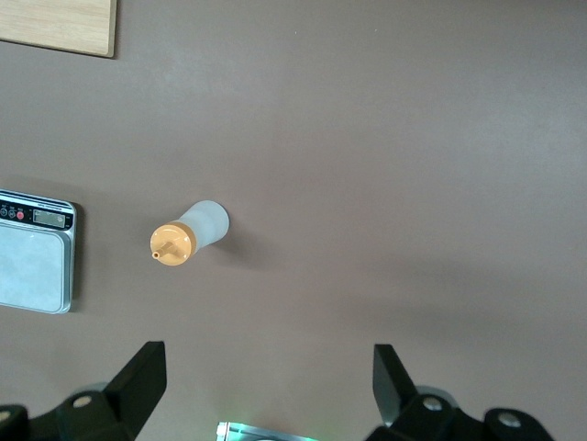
Alignment to the bottle, two components please: lateral and vertical.

left 4.5 inches, up 0.7 inches

What distance along the pointing axis separates the jaws from the bottle?

13.1 inches

